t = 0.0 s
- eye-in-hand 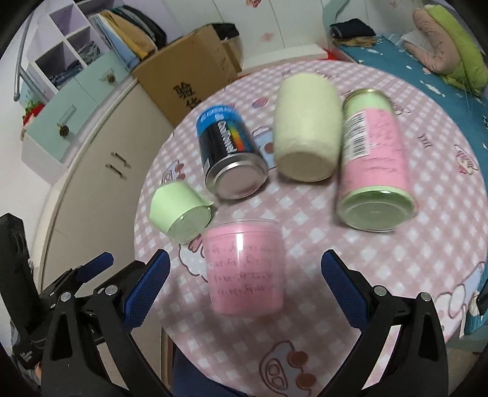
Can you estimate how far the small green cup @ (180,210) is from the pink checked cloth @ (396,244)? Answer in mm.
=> 210 mm
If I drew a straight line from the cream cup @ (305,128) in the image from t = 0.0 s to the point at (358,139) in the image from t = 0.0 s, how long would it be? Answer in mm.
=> 46 mm
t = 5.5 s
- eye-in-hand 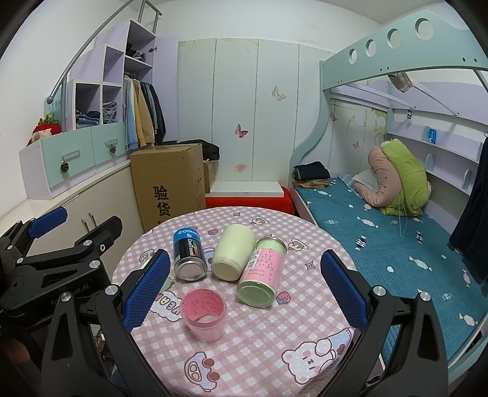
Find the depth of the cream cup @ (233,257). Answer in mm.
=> 331 mm
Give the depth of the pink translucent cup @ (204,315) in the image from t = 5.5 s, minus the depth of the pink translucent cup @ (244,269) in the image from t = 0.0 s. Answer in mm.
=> 148 mm
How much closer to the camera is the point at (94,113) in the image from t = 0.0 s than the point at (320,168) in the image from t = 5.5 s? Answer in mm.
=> 944 mm
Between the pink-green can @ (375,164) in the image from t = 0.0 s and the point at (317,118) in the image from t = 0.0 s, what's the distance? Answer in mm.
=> 69 mm
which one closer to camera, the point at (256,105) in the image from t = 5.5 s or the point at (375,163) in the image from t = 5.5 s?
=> The point at (375,163) in the image from t = 5.5 s
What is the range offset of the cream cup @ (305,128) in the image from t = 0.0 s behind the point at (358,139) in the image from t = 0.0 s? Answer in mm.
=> 21 mm
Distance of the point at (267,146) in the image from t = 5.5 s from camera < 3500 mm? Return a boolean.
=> True
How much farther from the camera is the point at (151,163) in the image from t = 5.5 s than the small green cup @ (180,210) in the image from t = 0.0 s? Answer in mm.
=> 892 mm
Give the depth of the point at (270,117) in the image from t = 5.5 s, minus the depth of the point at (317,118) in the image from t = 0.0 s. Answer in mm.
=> 1482 mm
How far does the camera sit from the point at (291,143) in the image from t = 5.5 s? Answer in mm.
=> 1726 mm
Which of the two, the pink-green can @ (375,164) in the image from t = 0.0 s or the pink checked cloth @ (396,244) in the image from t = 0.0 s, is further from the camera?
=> The pink checked cloth
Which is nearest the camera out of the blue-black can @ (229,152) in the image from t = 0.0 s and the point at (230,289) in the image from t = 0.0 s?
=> The point at (230,289) in the image from t = 0.0 s
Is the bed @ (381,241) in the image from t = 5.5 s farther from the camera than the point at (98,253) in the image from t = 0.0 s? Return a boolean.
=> True
